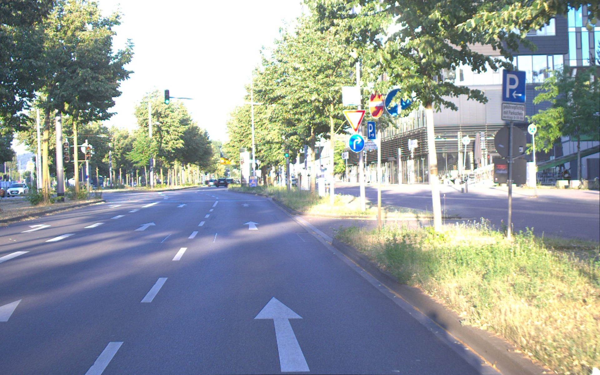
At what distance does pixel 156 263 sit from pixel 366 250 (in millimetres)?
3632

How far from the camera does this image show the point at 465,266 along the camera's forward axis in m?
13.5

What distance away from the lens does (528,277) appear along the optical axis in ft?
41.0

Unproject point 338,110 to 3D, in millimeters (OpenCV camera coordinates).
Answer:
(1477, -2678, 39193)

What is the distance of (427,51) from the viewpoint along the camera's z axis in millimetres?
17205

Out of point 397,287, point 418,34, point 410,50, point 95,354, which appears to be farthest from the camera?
point 410,50

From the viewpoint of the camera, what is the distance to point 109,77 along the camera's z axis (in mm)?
46748

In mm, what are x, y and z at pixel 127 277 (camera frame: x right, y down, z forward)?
(-2485, 1362, 15643)

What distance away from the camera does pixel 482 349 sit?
8.89m

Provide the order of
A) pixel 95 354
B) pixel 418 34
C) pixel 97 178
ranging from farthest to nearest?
pixel 97 178 > pixel 418 34 > pixel 95 354

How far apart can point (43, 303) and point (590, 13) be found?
275 inches

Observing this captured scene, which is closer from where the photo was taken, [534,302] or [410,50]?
[534,302]

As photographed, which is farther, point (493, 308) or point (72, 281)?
point (72, 281)

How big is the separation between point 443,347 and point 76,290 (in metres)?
6.25

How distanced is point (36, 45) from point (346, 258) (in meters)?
20.5

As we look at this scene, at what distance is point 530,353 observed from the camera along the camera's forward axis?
26.1 ft

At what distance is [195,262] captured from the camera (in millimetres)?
18059

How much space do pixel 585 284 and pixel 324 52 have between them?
91.9ft

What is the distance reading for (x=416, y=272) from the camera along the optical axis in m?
13.3

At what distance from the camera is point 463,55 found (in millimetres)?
17878

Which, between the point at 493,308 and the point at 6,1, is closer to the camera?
the point at 493,308

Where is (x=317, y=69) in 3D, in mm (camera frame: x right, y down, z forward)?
(700, -4154, 39252)

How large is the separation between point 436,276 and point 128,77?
123ft
